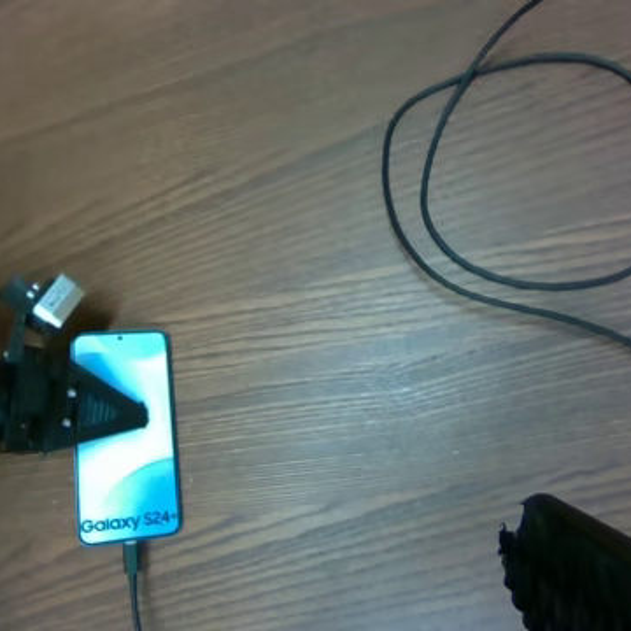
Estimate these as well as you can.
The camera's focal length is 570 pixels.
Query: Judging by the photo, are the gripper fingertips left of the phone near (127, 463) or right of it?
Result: Right
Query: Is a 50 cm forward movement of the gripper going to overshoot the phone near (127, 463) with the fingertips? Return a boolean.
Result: True
